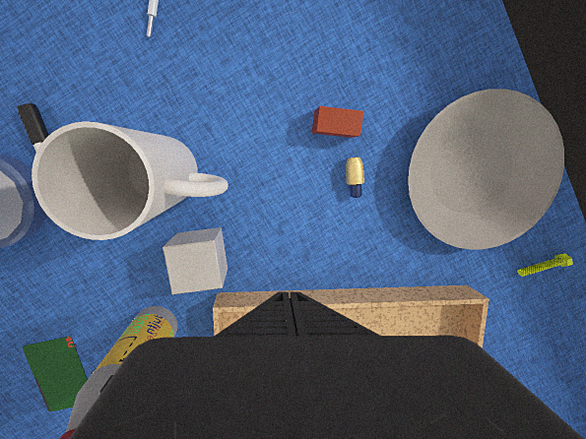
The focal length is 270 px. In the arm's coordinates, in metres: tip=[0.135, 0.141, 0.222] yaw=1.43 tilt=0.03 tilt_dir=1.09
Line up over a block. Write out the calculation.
Block: pixel (196, 261)
Going straight down, the gripper lands at: (272, 219)
Offset right in the picture: about -0.069 m
Offset up in the picture: about -0.027 m
Picture right, in the arm's axes = (cos(yaw), sin(yaw)) = (cos(1.43), sin(1.43)) = (0.140, 0.990)
Picture up, in the arm's axes = (-sin(yaw), cos(yaw)) = (-0.990, 0.140)
Move = offset right * picture right + offset up * picture up = -0.069 * (0.140, 0.990) + (-0.027) * (-0.990, 0.140) = (0.017, -0.072) m
Target = tip + move = (0.135, 0.141) + (0.017, -0.072) = (0.152, 0.069) m
Distance to move = sqrt(0.017^2 + (-0.072)^2) = 0.074 m
Lined up before the move (within 0.02 m)? 0.074 >= 0.02, so no
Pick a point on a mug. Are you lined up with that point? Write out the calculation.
Mug: pixel (113, 178)
Going straight down, the gripper lands at: (272, 219)
Offset right in the picture: about -0.140 m
Offset up in the picture: about 0.044 m
Picture right, in the arm's axes = (cos(yaw), sin(yaw)) = (cos(1.43), sin(1.43)) = (0.140, 0.990)
Picture up, in the arm's axes = (-sin(yaw), cos(yaw)) = (-0.990, 0.140)
Move = offset right * picture right + offset up * picture up = -0.140 * (0.140, 0.990) + 0.044 * (-0.990, 0.140) = (-0.063, -0.132) m
Target = tip + move = (0.135, 0.141) + (-0.063, -0.132) = (0.072, 0.009) m
Distance to move = sqrt((-0.063)^2 + (-0.132)^2) = 0.146 m
Lined up (within 0.02 m)? 0.146 >= 0.02, so no
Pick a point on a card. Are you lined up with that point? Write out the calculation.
Card: pixel (56, 371)
Going straight down, the gripper lands at: (272, 219)
Offset right in the picture: about -0.237 m
Offset up in the picture: about -0.172 m
Picture right, in the arm's axes = (cos(yaw), sin(yaw)) = (cos(1.43), sin(1.43)) = (0.140, 0.990)
Picture up, in the arm's axes = (-sin(yaw), cos(yaw)) = (-0.990, 0.140)
Move = offset right * picture right + offset up * picture up = -0.237 * (0.140, 0.990) + (-0.172) * (-0.990, 0.140) = (0.137, -0.259) m
Target = tip + move = (0.135, 0.141) + (0.137, -0.259) = (0.272, -0.118) m
Distance to move = sqrt(0.137^2 + (-0.259)^2) = 0.293 m
Lined up (within 0.02 m)? 0.293 >= 0.02, so no
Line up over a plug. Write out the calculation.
Plug: pixel (355, 175)
Going straight down, the gripper lands at: (272, 219)
Offset right in the picture: about 0.077 m
Offset up in the picture: about 0.046 m
Picture right, in the arm's axes = (cos(yaw), sin(yaw)) = (cos(1.43), sin(1.43)) = (0.140, 0.990)
Picture up, in the arm's axes = (-sin(yaw), cos(yaw)) = (-0.990, 0.140)
Move = offset right * picture right + offset up * picture up = 0.077 * (0.140, 0.990) + 0.046 * (-0.990, 0.140) = (-0.035, 0.083) m
Target = tip + move = (0.135, 0.141) + (-0.035, 0.083) = (0.100, 0.224) m
Distance to move = sqrt((-0.035)^2 + 0.083^2) = 0.090 m
Lined up before the move (within 0.02 m)? 0.090 >= 0.02, so no
